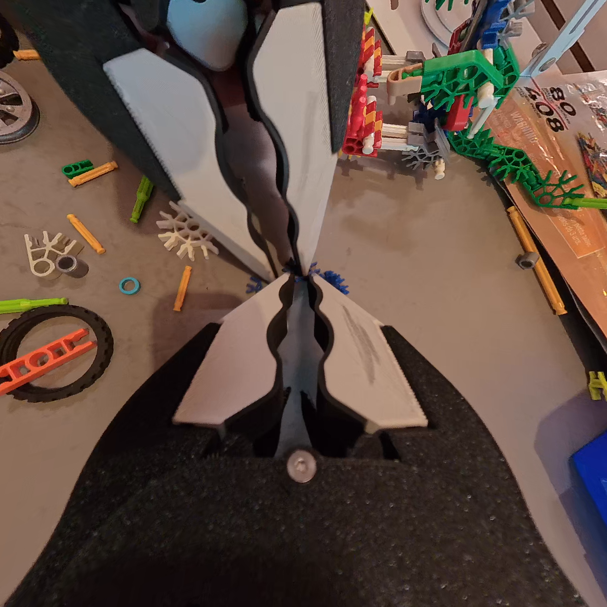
camera depth of the spot at [197, 321] (mm) = 139
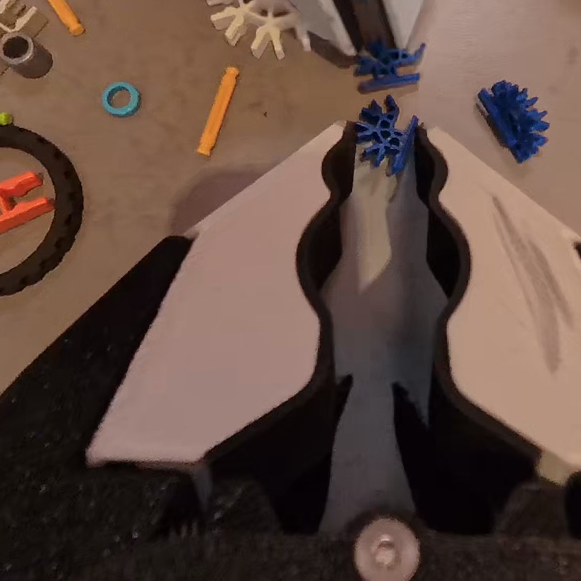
camera depth of the spot at [8, 368] (mm) = 159
